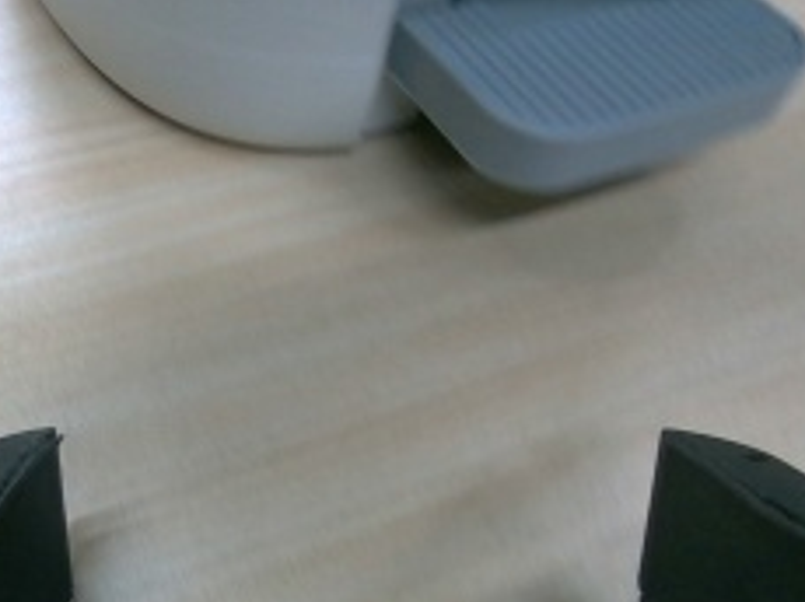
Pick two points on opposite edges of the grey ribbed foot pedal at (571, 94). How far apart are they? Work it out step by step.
Actual span: about 6.4 cm
Opposite edges: (411, 94), (782, 94)
Span in pixels = 782 - 411 = 371 px
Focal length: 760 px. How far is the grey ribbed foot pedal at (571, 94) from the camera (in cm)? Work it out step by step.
Distance from the camera = focal length * actual span / span in pixels = 760 * 6.4 / 371 = 13.1 cm
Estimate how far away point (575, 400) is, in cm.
12.9
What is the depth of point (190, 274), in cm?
13.4
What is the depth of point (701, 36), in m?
0.132
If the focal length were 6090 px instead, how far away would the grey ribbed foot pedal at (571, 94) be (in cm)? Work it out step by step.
Distance from the camera = focal length * actual span / span in pixels = 6090 * 6.4 / 371 = 105.1 cm
